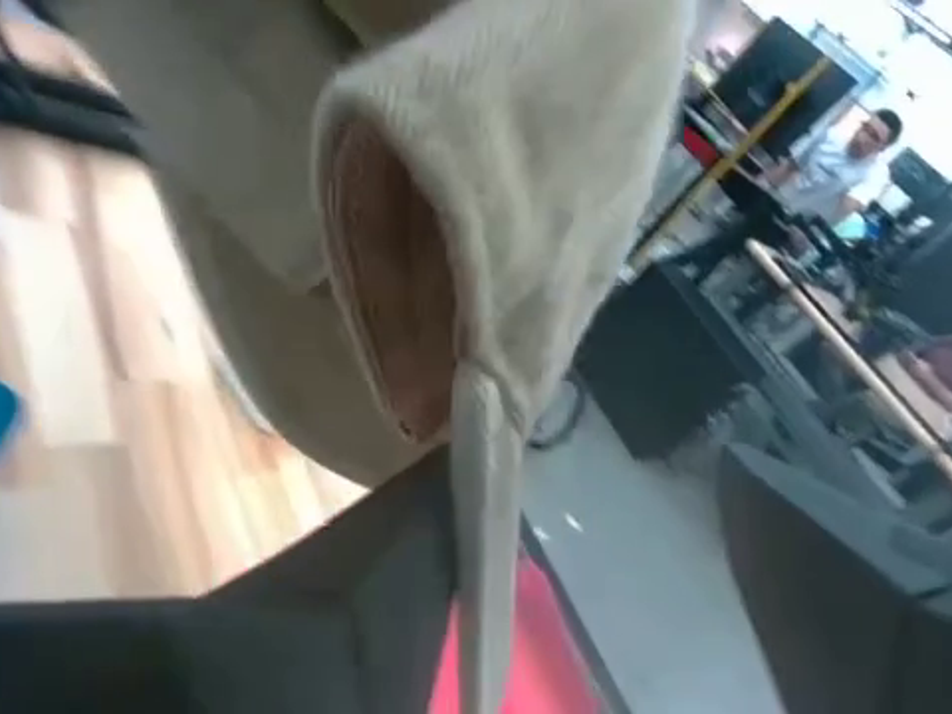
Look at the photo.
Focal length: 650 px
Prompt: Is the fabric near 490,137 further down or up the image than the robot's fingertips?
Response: Up

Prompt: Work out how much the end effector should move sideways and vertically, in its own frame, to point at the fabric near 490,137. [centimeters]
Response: Left 1.7 centimeters / up 5.3 centimeters

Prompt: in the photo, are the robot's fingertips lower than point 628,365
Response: Yes

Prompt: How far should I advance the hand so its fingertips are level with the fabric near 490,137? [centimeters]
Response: 0.5 centimeters

